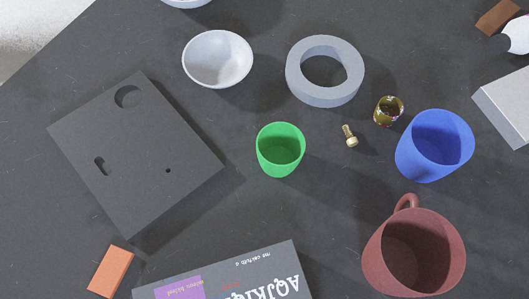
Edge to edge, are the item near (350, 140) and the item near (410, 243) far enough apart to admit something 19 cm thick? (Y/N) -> N
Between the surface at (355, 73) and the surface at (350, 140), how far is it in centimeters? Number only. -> 11
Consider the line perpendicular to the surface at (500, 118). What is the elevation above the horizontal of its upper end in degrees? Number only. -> 0
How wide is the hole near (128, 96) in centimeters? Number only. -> 4
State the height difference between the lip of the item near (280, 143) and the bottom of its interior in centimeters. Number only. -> 5
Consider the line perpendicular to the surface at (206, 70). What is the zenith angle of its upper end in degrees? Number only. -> 0
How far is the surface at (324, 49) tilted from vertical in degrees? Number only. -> 0
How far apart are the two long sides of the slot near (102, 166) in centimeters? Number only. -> 1
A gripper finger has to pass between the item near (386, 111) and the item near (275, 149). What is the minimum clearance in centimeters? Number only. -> 12
